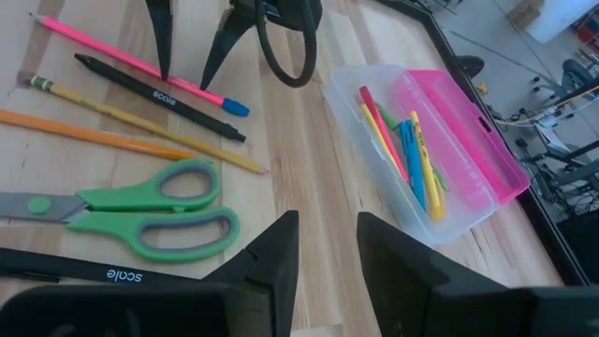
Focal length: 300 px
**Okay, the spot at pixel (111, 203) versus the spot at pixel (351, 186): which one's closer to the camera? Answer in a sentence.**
Out of the spot at pixel (111, 203) and the spot at pixel (351, 186), closest to the camera is the spot at pixel (111, 203).

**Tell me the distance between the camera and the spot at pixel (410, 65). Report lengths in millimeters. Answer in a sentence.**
The distance from the camera to the spot at pixel (410, 65) is 516 millimeters.

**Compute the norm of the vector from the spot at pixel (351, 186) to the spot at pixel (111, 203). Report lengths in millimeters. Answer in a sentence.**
The distance separating the spot at pixel (351, 186) and the spot at pixel (111, 203) is roughly 206 millimeters.

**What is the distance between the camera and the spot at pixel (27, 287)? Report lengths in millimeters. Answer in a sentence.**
The distance from the camera to the spot at pixel (27, 287) comes out to 159 millimeters.

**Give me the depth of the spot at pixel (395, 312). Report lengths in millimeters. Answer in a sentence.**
Looking through the camera, the spot at pixel (395, 312) is about 74 millimeters away.

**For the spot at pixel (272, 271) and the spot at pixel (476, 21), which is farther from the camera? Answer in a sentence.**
Comparing the spot at pixel (476, 21) and the spot at pixel (272, 271), the more distant object is the spot at pixel (476, 21).

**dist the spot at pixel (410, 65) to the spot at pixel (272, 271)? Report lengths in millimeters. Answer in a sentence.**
Taking depth into account, the spot at pixel (410, 65) and the spot at pixel (272, 271) are 532 millimeters apart.

